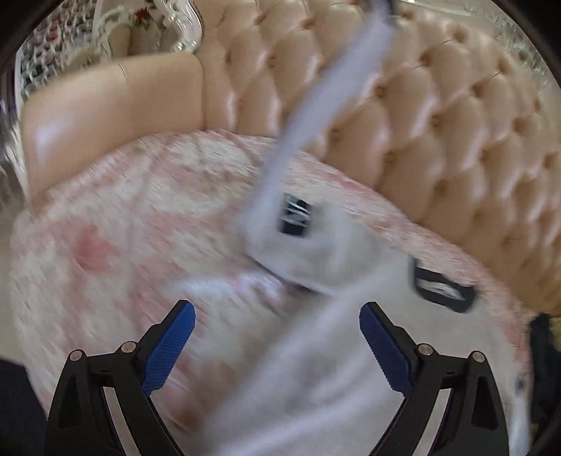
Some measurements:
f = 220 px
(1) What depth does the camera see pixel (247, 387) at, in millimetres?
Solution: About 115 millimetres.
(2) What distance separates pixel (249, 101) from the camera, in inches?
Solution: About 17.7 inches.
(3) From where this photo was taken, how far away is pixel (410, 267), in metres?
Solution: About 0.245 metres.
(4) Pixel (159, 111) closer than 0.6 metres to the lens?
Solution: Yes.
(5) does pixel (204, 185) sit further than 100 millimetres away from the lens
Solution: Yes.
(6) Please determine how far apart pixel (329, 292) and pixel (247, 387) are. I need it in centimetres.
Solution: About 10.1 centimetres.
